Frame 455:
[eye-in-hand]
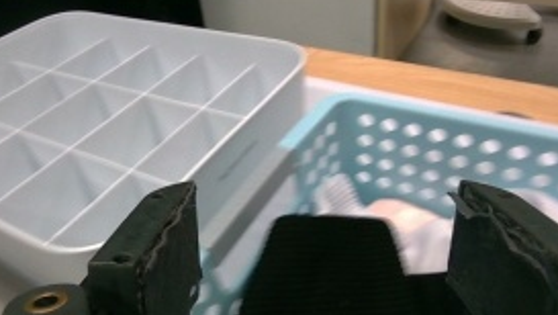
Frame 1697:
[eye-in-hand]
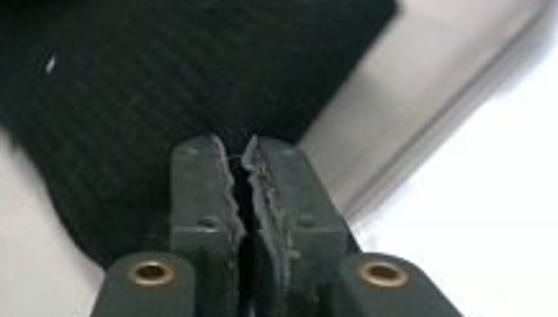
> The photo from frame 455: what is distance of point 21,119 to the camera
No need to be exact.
About 41cm.
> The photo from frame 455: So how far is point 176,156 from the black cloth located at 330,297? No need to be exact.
About 16cm.
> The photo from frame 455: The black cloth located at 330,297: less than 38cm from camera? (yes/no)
Yes.
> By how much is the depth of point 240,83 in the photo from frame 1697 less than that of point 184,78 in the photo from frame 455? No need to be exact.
30cm.
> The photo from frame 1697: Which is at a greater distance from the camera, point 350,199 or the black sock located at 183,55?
Point 350,199.
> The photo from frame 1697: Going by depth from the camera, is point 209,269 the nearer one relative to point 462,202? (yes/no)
Yes.
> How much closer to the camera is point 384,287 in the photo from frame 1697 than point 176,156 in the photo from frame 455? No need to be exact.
25cm.
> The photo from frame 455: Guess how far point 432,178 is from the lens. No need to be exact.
About 28cm.
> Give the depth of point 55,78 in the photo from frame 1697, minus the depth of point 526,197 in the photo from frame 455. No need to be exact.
-13cm.
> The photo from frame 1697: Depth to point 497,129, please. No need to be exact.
About 14cm.
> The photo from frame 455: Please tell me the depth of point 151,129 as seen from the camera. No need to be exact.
About 38cm.
